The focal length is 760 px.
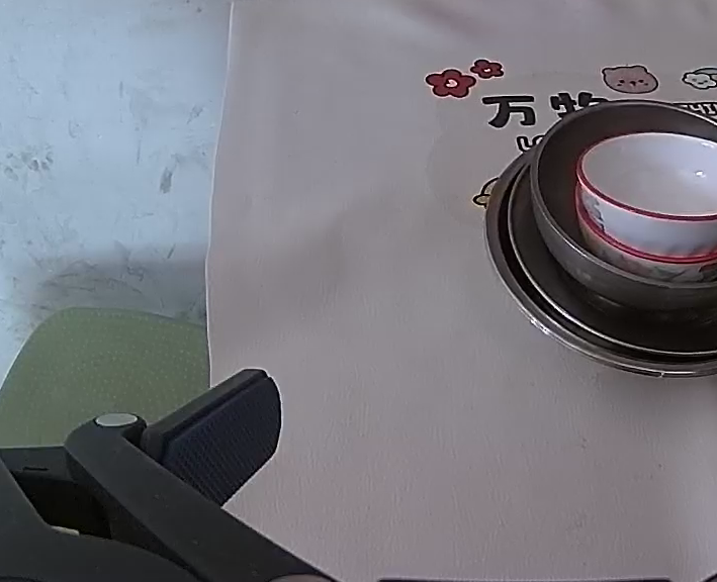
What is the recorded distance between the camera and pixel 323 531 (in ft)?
1.00

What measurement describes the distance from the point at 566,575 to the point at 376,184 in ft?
0.78

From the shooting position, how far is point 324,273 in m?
0.39

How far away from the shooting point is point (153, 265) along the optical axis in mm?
793

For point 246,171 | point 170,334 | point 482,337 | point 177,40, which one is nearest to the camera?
point 482,337

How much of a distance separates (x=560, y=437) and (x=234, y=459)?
0.23 meters

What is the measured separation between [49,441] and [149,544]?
0.62 meters

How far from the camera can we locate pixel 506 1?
0.55 metres

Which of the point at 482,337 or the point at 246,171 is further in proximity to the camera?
the point at 246,171

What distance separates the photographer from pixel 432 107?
46.8 cm

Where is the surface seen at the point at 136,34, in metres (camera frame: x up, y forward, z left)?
(0.201, 0.579, 0.190)

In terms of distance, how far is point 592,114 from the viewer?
366 mm

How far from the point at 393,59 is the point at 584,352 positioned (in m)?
0.28

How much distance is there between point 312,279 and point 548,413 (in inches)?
5.32

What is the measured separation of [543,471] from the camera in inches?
12.36

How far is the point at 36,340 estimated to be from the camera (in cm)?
69.4

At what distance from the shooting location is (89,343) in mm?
691

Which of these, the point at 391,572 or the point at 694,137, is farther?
the point at 694,137

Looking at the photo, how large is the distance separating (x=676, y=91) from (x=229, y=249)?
0.32 meters

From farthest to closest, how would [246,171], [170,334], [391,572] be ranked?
[170,334] > [246,171] > [391,572]

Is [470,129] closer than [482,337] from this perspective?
No

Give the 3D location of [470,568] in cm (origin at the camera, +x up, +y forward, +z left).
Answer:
(-11.3, 29.1, -4.1)

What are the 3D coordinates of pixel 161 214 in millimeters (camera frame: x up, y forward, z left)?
(71, 737, 199)
